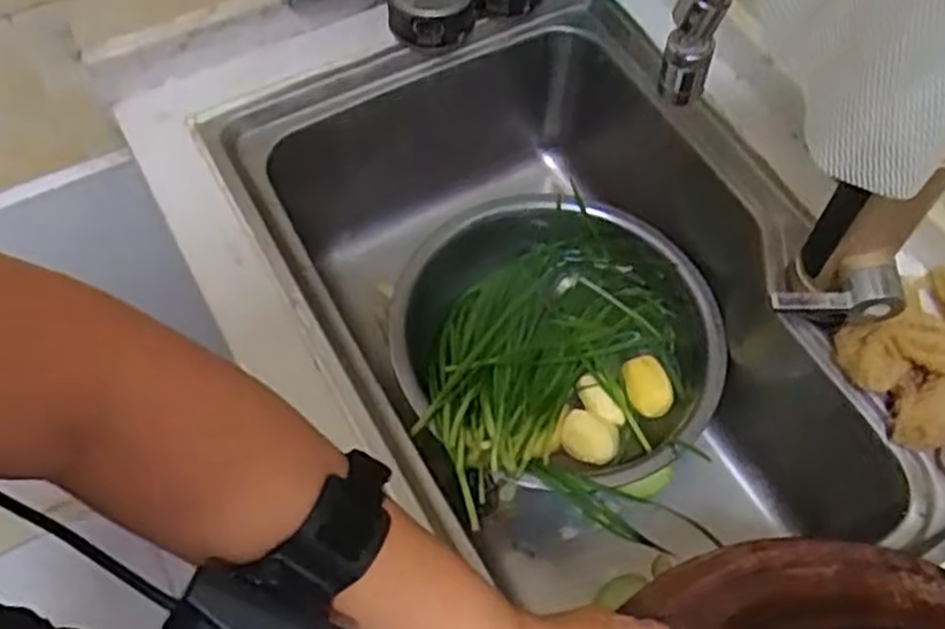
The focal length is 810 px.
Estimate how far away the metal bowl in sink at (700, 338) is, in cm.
80.6
